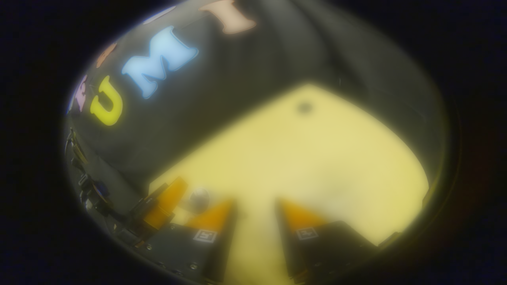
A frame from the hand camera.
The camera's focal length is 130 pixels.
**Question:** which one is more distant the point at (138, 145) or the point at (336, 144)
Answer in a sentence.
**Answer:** In terms of distance to the camera, between the point at (138, 145) and the point at (336, 144) the larger belongs to the point at (138, 145).

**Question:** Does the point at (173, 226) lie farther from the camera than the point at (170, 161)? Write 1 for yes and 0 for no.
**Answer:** 0

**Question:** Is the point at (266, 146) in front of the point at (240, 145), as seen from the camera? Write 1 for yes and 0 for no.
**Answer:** 1

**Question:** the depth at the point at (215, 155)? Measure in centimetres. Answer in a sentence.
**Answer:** The point at (215, 155) has a depth from the camera of 48.3 cm.

